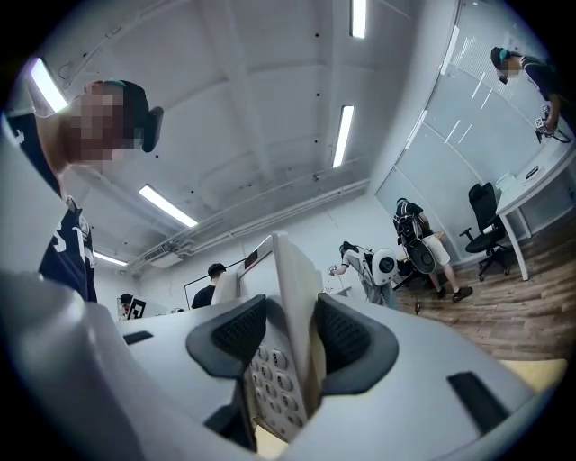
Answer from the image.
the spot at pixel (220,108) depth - 6.2 ft
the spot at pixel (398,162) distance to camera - 8.4 ft
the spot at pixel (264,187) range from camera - 13.5 ft
